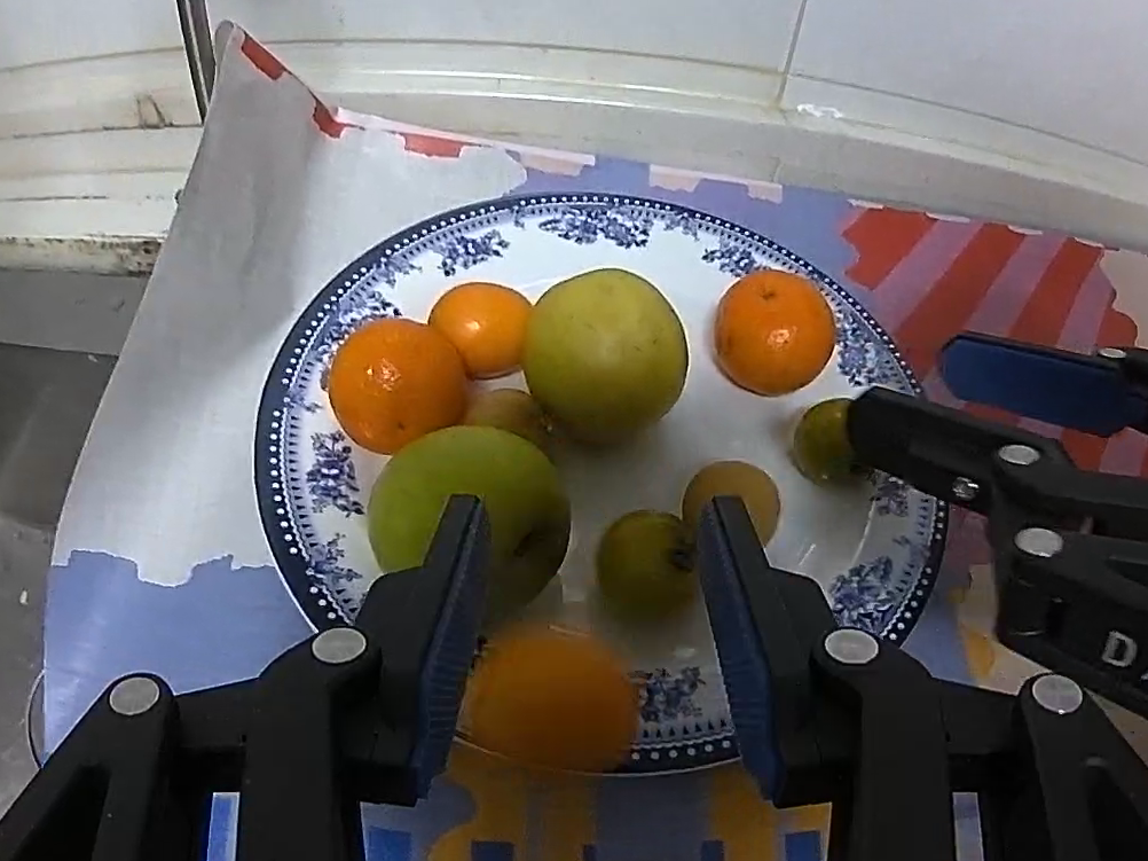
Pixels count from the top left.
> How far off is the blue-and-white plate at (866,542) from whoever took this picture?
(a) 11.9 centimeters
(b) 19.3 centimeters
b
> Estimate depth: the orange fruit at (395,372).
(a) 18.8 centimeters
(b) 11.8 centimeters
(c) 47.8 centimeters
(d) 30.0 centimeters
a
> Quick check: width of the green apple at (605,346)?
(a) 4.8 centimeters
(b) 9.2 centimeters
a
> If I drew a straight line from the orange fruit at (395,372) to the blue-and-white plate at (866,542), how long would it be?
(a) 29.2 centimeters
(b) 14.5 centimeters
b
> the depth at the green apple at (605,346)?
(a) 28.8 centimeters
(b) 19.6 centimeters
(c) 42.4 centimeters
b
